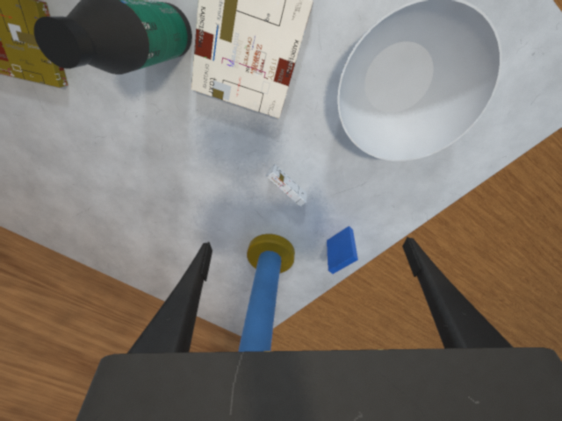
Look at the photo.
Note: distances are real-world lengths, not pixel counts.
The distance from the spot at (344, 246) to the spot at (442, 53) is 11in.
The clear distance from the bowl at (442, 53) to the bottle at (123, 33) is 7in.
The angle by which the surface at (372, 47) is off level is 52 deg.
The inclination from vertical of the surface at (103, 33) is 22 deg.
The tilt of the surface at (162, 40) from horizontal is 90 deg.
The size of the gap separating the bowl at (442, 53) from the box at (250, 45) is 2in.
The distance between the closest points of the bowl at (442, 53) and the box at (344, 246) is 6in.
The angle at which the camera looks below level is 53 deg.
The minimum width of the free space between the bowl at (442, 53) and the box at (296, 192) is 5in.
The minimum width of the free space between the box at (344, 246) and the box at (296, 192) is 4in.
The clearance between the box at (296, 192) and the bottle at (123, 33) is 7in.
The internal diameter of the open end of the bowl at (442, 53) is 6in.
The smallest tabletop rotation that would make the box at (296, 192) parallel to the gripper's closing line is 46 deg.
